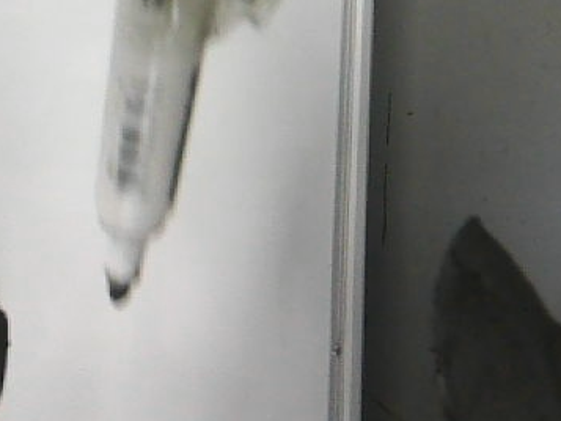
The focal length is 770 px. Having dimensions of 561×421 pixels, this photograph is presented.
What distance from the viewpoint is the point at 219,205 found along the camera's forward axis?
1.078 ft

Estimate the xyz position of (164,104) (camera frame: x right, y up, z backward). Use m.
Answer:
(-0.016, 0.015, -0.105)

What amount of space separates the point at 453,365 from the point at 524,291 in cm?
1.6

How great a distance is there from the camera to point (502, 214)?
1.021 meters

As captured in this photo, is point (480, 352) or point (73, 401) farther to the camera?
point (73, 401)

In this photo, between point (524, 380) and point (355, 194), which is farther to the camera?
point (355, 194)

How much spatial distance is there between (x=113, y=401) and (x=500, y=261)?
23.4 centimetres

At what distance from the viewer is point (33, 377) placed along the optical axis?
0.956 ft

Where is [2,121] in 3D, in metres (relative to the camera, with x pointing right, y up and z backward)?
(-0.103, 0.033, -0.278)

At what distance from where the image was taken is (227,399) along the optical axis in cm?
33.5

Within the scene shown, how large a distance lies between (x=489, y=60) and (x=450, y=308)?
0.993 m

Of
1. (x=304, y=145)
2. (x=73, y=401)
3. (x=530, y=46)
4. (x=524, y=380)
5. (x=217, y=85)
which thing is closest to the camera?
(x=524, y=380)

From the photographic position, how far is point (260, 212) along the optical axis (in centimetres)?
33.9

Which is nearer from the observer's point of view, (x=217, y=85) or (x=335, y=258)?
(x=217, y=85)

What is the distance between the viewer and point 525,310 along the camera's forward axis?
0.316ft

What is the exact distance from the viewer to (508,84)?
1031 mm

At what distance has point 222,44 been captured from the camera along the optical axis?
32.4cm

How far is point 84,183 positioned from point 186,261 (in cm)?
5.5

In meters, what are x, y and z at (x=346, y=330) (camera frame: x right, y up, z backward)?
(0.030, -0.056, -0.370)

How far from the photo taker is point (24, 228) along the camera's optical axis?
28.6 cm

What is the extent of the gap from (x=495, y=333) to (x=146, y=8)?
6.0cm

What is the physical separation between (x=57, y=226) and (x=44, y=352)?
0.047 meters

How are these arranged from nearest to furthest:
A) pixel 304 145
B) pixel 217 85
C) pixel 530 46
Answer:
pixel 217 85
pixel 304 145
pixel 530 46
